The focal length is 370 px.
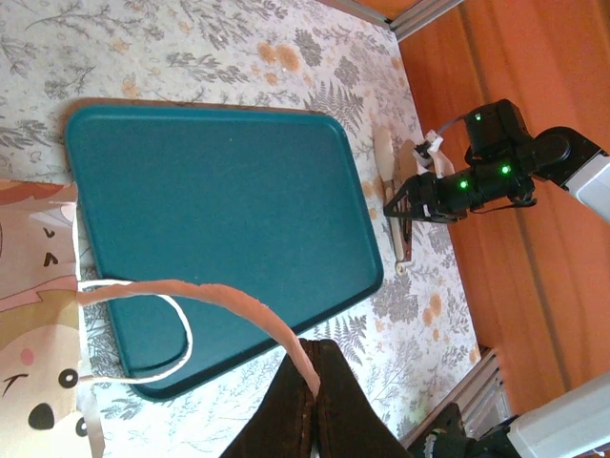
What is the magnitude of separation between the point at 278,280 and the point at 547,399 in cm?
65.8

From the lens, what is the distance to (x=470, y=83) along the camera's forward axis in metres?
0.748

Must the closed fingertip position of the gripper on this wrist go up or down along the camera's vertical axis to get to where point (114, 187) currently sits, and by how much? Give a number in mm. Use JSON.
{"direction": "up", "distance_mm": 70}

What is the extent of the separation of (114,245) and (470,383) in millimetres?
663

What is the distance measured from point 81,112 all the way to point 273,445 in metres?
0.354

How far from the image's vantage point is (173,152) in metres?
0.379

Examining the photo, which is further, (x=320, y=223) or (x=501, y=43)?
(x=501, y=43)

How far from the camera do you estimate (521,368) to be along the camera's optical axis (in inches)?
29.93

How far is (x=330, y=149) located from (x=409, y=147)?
0.512 feet

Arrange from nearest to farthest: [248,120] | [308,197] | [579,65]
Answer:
[248,120], [308,197], [579,65]

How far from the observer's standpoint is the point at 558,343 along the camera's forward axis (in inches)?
27.79

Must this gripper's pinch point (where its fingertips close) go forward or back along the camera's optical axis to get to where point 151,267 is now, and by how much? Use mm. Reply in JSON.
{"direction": "forward", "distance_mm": 245}

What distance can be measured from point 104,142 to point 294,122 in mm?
252

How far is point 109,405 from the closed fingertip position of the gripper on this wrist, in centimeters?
28.2

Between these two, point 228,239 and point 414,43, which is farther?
point 414,43

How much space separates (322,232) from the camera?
19.81 inches

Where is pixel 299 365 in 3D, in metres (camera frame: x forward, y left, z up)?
(0.075, 0.001, -0.028)

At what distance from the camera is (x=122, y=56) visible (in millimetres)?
366

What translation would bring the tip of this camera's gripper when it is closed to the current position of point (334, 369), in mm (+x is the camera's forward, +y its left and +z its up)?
(-22, -4, 5)

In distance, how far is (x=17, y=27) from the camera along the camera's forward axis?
12.17 inches

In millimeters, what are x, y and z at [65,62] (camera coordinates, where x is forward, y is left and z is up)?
(329, 215, 148)

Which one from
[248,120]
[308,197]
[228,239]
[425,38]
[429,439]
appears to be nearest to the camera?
[228,239]

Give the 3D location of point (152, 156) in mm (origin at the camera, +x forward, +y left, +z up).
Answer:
(364, 150, 71)

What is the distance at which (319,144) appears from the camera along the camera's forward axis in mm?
535

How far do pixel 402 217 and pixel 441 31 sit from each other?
1.498 feet

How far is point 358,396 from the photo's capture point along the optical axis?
64 mm

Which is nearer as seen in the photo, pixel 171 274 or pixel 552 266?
pixel 171 274
